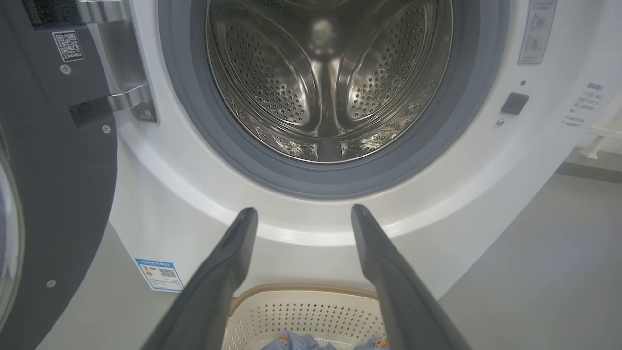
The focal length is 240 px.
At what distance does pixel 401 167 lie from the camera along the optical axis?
30.2 cm

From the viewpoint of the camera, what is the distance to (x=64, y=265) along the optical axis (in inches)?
7.75

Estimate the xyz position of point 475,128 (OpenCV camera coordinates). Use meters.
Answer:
(0.186, -0.047, 0.269)

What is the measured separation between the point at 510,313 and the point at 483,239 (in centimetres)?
32.9

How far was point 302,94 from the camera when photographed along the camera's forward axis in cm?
52.1

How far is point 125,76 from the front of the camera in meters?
0.208

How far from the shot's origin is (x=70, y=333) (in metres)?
0.382

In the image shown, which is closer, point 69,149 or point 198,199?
point 69,149

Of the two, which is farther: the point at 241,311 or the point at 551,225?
the point at 551,225

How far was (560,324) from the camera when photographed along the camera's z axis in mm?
507

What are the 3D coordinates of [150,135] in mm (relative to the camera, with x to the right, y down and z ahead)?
(-171, -36, 255)

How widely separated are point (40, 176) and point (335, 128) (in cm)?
49.1

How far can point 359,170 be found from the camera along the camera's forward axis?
1.075 ft

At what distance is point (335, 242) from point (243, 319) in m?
0.188

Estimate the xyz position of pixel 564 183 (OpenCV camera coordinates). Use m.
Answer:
(1.149, 0.061, 1.036)

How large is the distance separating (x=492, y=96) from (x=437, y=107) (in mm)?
53

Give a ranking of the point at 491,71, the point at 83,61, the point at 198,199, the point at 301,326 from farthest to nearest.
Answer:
the point at 301,326 > the point at 198,199 > the point at 491,71 > the point at 83,61

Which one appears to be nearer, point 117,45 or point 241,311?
point 117,45

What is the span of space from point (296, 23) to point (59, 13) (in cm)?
35.5

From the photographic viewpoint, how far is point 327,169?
0.338 metres

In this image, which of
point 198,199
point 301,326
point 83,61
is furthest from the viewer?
point 301,326

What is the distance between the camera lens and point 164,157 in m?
0.275

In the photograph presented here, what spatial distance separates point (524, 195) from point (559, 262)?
1.980 feet
